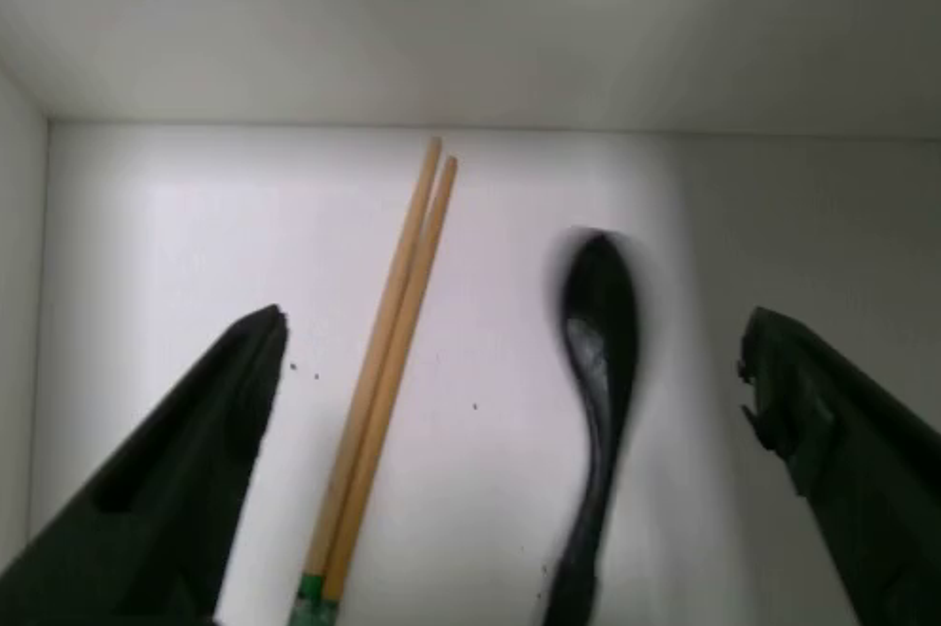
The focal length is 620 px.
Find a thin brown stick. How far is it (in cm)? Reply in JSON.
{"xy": [427, 247], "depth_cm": 23.0}
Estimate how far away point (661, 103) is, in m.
0.242
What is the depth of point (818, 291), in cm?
25.6
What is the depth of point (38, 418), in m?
0.202
